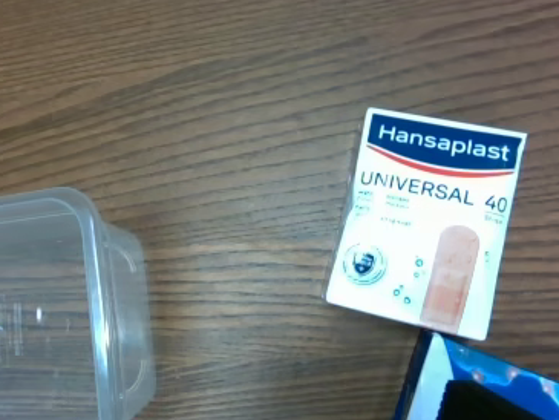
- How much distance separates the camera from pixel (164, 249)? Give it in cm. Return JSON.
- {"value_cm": 31}
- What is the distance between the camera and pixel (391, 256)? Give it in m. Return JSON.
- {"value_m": 0.26}
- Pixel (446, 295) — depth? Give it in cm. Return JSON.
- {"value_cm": 26}
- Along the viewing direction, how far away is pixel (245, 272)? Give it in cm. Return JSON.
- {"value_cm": 31}
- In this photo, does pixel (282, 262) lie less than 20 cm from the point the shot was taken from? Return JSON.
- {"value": false}
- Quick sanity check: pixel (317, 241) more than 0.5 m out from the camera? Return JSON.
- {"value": false}
